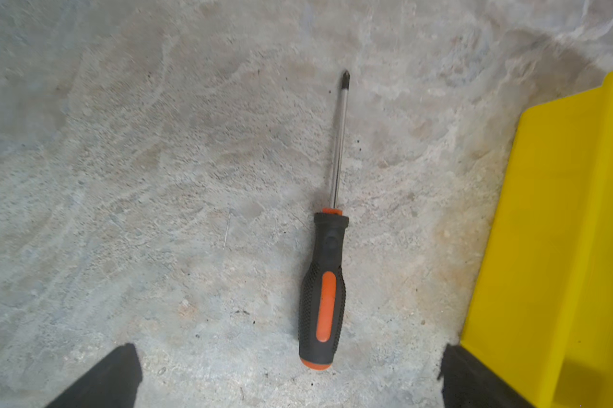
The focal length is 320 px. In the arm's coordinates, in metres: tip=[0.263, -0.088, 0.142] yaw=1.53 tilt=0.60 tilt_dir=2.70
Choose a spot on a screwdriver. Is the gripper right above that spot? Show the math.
Screwdriver: pixel (321, 286)
Where the gripper would land: (242, 265)
Offset right in the picture ≈ 0.050 m
Offset up in the picture ≈ -0.013 m
Picture right, in the arm's axes = (cos(yaw), sin(yaw)) = (cos(1.53), sin(1.53)) = (0.041, 0.999)
Picture up, in the arm's axes = (-sin(yaw), cos(yaw)) = (-0.999, 0.041)
Move = offset right * picture right + offset up * picture up = 0.050 * (0.041, 0.999) + (-0.013) * (-0.999, 0.041) = (0.015, 0.049) m
New position = tip + move = (0.263, -0.088) + (0.015, 0.049) = (0.278, -0.039) m
Distance to move = sqrt(0.015^2 + 0.049^2) = 0.051 m
Lined up (within 0.02 m)? 0.051 >= 0.02, so no
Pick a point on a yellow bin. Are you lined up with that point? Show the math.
Yellow bin: pixel (609, 316)
Where the gripper would land: (242, 265)
Offset right in the picture ≈ 0.337 m
Offset up in the picture ≈ -0.063 m
Picture right, in the arm's axes = (cos(yaw), sin(yaw)) = (cos(1.53), sin(1.53)) = (0.041, 0.999)
Picture up, in the arm's axes = (-sin(yaw), cos(yaw)) = (-0.999, 0.041)
Move = offset right * picture right + offset up * picture up = 0.337 * (0.041, 0.999) + (-0.063) * (-0.999, 0.041) = (0.077, 0.334) m
New position = tip + move = (0.263, -0.088) + (0.077, 0.334) = (0.340, 0.246) m
Distance to move = sqrt(0.077^2 + 0.334^2) = 0.343 m
Lined up (within 0.02 m)? 0.343 >= 0.02, so no
